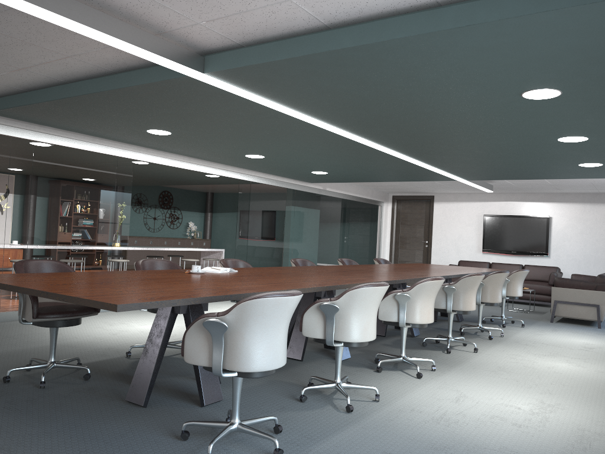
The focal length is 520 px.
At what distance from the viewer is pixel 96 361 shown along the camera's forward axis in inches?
155

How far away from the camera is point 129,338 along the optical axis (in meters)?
4.82

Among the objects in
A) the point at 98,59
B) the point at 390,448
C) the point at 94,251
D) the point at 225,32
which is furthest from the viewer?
the point at 94,251

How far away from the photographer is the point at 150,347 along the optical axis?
3083 mm

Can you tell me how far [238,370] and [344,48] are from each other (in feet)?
5.71

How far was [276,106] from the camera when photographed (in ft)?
13.3

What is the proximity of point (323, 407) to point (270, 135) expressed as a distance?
302cm

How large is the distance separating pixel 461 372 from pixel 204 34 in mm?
3156

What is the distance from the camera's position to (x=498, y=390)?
373cm

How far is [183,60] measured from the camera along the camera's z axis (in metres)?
3.24

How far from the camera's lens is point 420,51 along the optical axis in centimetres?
279

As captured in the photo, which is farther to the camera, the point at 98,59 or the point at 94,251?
the point at 94,251

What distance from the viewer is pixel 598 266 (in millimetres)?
10122

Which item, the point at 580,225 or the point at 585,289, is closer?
the point at 585,289

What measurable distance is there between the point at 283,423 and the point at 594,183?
26.4ft

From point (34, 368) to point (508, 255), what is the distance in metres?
9.80

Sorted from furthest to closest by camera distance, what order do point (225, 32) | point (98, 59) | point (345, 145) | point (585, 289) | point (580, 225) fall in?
1. point (580, 225)
2. point (585, 289)
3. point (345, 145)
4. point (98, 59)
5. point (225, 32)

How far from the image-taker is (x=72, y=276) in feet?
10.2

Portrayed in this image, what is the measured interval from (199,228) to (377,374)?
40.3 feet

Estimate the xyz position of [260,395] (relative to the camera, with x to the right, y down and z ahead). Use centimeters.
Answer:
(-27, 106, 332)

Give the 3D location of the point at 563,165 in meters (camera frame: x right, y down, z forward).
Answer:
(3.11, -0.73, 6.23)

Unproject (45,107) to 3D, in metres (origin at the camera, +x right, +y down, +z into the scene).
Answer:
(-2.26, -1.05, 4.61)

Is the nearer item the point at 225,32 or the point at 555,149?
the point at 225,32
